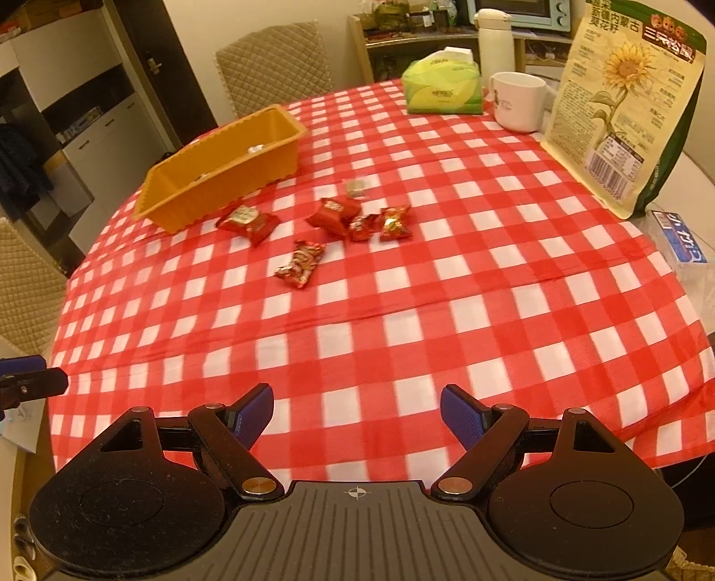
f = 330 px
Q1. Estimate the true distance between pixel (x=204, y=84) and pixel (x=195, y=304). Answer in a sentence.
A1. I'd say 1.443 metres.

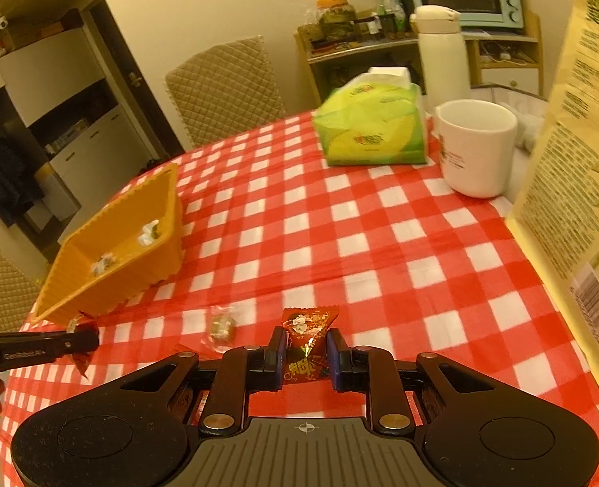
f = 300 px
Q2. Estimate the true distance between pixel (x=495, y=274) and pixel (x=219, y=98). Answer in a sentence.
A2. I'd say 1.153 metres.

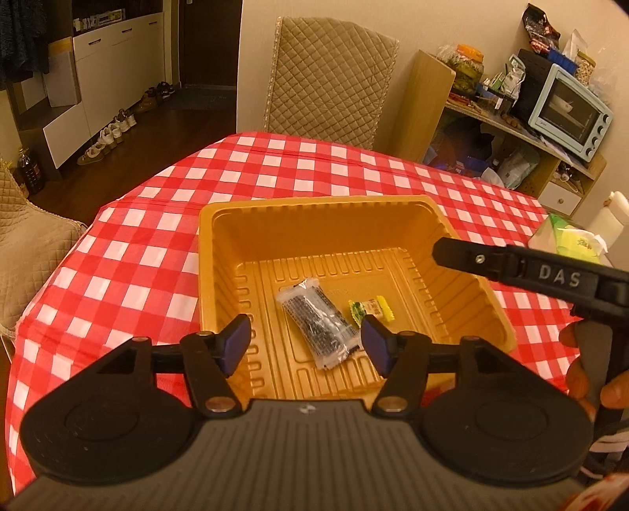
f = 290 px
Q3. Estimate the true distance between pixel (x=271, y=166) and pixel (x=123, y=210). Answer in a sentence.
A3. I'd say 0.234 metres.

